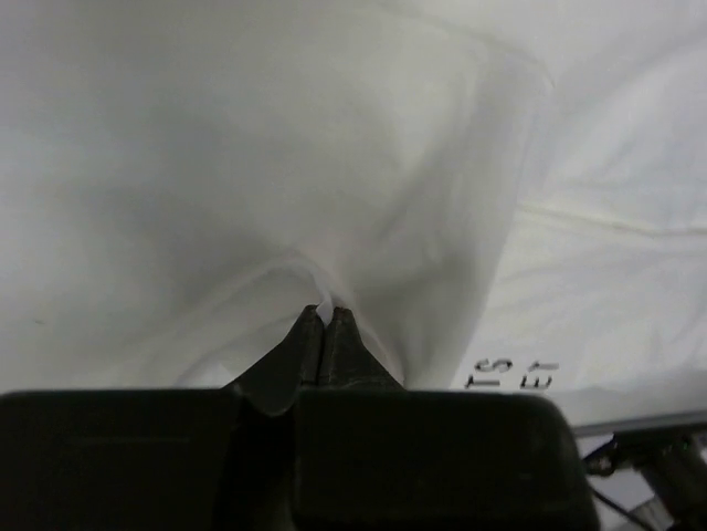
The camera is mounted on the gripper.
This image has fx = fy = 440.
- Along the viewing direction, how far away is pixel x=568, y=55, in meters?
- 0.130 m
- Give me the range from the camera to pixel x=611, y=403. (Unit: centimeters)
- 34.5 cm
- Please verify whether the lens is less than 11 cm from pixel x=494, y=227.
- no
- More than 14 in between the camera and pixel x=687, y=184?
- no
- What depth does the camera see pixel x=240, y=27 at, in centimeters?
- 10.5 cm
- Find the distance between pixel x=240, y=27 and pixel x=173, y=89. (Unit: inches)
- 0.9 in
